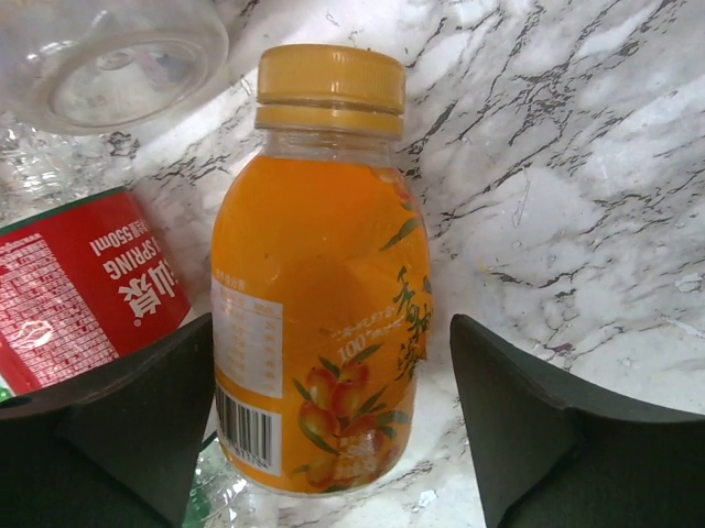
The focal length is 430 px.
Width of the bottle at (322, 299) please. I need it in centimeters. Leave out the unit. 5.7
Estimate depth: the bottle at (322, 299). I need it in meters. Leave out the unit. 0.100
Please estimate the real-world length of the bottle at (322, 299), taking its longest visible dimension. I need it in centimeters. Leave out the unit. 11.2
